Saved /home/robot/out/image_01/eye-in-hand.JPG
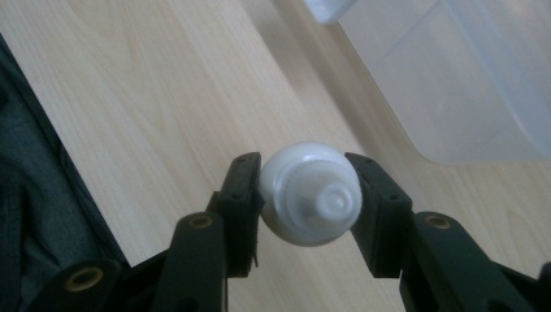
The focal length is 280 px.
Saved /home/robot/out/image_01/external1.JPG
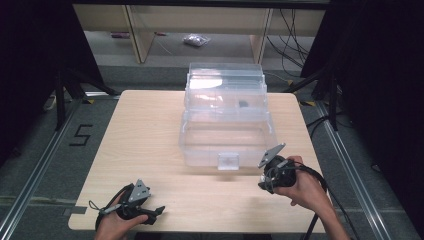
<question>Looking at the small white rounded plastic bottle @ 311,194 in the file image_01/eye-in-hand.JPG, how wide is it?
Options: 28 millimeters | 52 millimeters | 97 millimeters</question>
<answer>28 millimeters</answer>
